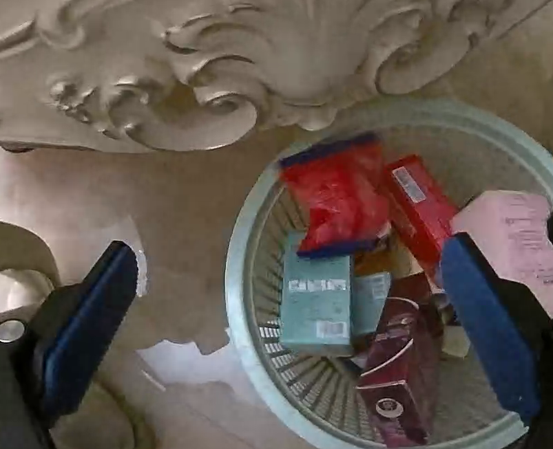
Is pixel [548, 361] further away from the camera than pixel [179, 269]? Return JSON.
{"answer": false}

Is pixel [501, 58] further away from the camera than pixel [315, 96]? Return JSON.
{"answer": true}

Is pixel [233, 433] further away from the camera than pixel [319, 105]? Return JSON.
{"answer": true}

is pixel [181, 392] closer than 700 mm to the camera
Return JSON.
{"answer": true}

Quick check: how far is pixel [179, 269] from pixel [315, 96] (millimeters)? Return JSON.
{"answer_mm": 355}

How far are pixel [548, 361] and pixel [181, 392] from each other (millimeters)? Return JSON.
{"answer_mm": 472}

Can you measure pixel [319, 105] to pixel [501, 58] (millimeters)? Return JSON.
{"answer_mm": 459}

